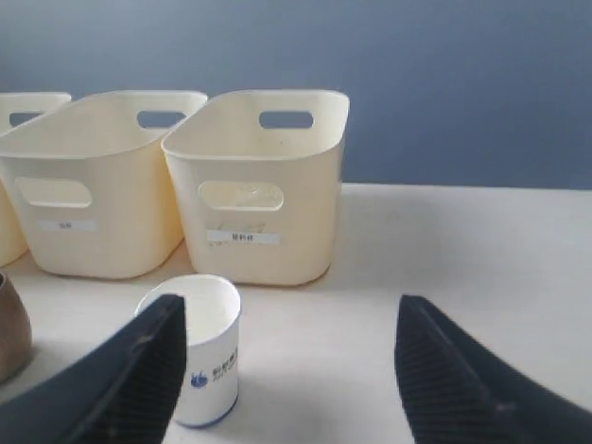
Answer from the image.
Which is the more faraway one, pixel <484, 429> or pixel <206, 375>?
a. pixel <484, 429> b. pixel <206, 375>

b

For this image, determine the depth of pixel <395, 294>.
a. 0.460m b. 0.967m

a

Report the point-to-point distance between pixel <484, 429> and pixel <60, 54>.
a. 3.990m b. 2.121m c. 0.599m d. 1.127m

d

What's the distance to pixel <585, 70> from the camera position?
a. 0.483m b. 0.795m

b

